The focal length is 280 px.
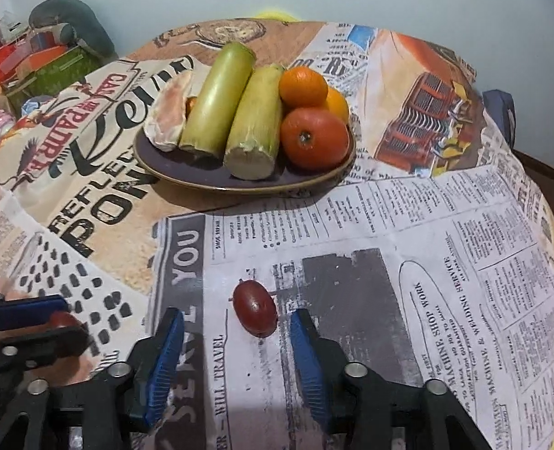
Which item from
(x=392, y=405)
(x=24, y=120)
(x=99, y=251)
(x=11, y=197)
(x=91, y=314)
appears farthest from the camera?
(x=24, y=120)

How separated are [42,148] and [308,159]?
0.321 metres

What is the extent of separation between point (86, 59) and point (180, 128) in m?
1.537

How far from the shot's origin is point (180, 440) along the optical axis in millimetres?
97

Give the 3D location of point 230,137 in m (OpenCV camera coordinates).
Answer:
(-0.031, -0.062, 0.190)

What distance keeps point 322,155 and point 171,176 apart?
0.339 feet

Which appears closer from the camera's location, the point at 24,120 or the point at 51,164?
the point at 51,164

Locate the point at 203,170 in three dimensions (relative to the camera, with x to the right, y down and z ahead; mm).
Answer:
(-56, -43, 212)

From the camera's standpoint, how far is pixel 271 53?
401mm

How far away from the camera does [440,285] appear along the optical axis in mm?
153

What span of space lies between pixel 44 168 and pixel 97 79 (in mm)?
221

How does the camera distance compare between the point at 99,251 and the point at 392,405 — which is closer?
the point at 392,405

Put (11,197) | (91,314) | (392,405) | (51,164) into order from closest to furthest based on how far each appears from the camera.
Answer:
(392,405)
(91,314)
(11,197)
(51,164)

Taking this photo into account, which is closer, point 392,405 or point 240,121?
point 392,405

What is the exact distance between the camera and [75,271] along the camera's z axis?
15.7 centimetres

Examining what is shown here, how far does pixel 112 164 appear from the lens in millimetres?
233

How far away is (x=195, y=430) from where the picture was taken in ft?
0.334

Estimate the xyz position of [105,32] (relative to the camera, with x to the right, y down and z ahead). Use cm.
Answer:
(-83.0, -105.0, 101.7)

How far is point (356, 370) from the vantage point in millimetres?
75

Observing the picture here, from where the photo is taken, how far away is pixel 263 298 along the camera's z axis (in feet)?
0.449

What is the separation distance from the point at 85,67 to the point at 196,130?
153.5 centimetres

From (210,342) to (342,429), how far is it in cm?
8.8

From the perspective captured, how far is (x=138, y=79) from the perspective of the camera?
0.373 m
